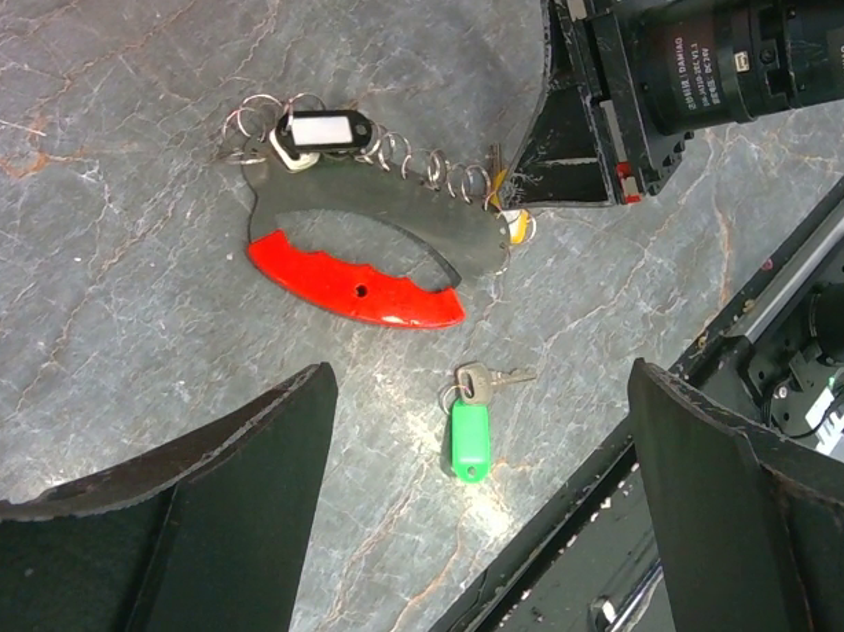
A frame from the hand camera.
[request] How far ahead of your fingertips is the green tag, counting only the way the gripper faces? [cm] Leave out the unit.
[reply] 8
[request] Sideways distance, fingertips to the green tag? [cm] Leave out the unit. Use signs: + is right.
[reply] -1
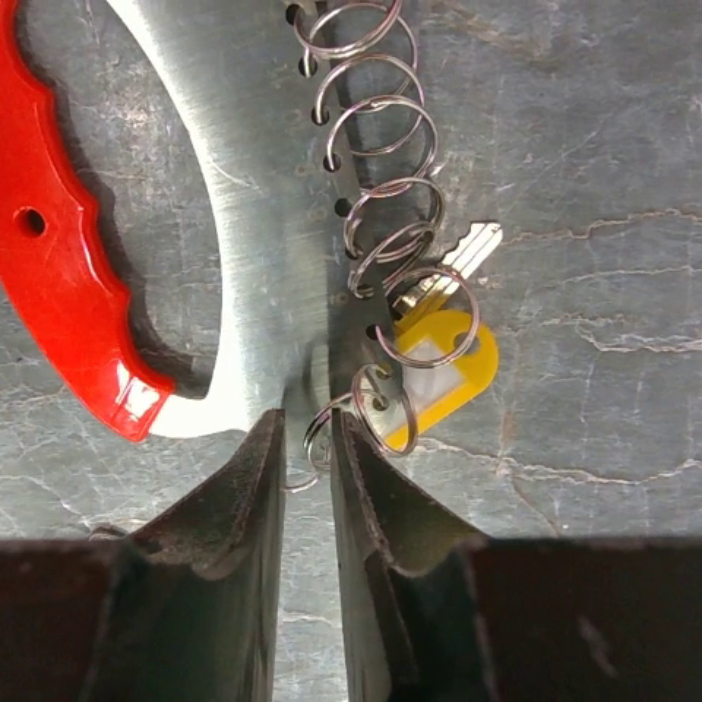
[request] Sideways distance, fingertips to the yellow tag? [cm] Leave out the unit. Positive means right.
[reply] 3
